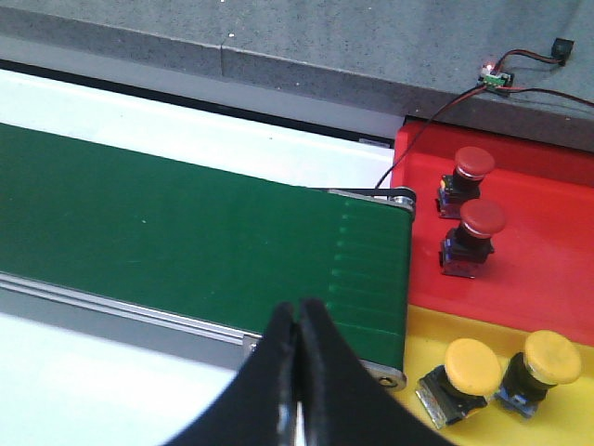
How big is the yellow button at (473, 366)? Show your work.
Actual size ≈ 3.6 cm
Endpoints: (473, 339), (473, 395)
Apparent size = 395 − 339 = 56 px
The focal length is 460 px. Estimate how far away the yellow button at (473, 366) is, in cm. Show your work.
Depth = focal length × actual size ÷ apparent size = 460 × 3.6 ÷ 56 = 29.6 cm
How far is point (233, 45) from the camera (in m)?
0.517
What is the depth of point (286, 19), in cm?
56.7
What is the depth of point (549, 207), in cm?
51.3
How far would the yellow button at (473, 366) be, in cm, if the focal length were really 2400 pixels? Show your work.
Depth = focal length × actual size ÷ apparent size = 2400 × 3.6 ÷ 56 = 154.3 cm
